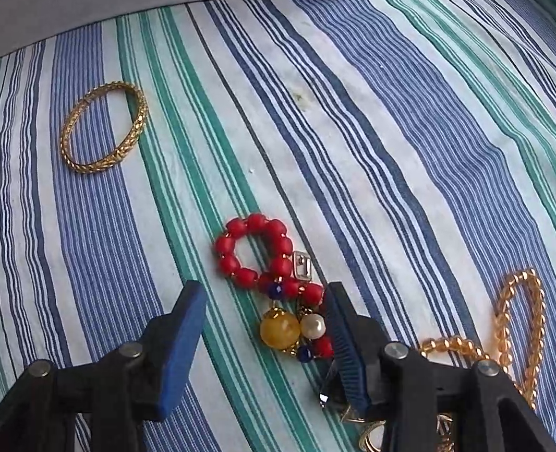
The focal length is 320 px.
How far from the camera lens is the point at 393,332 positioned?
0.14 meters

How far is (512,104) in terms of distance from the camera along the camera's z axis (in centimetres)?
15.9

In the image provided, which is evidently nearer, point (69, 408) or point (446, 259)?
point (69, 408)

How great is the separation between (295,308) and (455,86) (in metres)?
0.16

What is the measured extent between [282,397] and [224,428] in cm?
3.3

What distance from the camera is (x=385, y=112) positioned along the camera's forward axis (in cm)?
16.3

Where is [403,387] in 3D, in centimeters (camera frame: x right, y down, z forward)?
(3.0, 3.9, 6.6)

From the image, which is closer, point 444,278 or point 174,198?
point 444,278

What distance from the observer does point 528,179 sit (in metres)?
0.15

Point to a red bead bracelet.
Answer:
(255, 256)

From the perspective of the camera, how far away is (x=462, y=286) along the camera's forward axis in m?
0.14

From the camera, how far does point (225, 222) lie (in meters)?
0.15

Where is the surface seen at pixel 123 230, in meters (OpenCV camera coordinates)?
(-0.082, 0.003, 0.158)

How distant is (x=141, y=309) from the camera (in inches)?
5.77

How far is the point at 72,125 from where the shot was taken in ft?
0.59

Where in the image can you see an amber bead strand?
(538, 319)

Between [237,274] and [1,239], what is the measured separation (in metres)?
0.18

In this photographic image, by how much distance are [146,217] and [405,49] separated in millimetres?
189

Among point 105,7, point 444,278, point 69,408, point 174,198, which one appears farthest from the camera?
point 105,7
